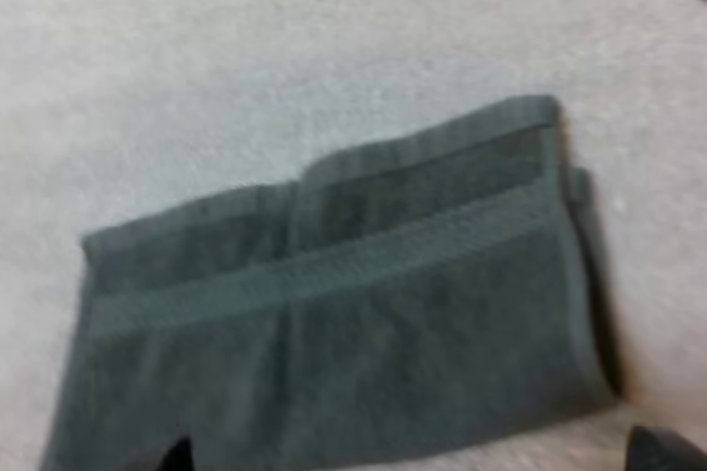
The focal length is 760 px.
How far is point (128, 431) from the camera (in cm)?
41.2
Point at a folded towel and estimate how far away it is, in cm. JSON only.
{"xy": [332, 330], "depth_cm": 37.1}
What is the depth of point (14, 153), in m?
0.510
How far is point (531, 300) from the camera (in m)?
0.331
